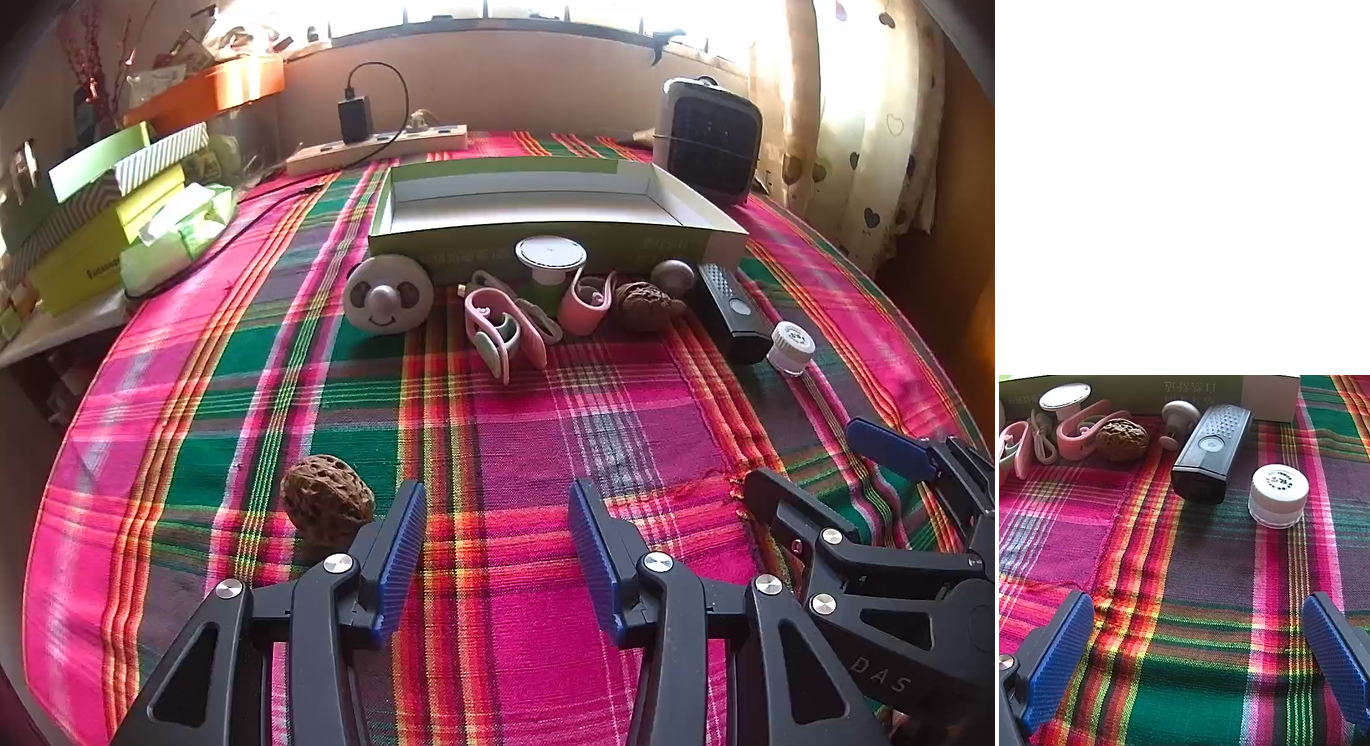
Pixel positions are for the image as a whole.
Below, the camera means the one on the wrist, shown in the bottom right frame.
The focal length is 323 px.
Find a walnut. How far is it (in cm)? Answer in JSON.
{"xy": [1122, 439], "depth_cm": 16.8}
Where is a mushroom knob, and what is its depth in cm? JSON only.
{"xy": [1180, 413], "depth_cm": 18.3}
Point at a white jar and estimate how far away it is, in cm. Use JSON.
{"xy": [1279, 497], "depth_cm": 13.9}
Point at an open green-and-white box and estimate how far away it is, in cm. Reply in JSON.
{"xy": [1146, 384], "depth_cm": 19.8}
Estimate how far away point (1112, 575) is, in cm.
13.4
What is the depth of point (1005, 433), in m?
0.184
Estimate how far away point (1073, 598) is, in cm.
10.1
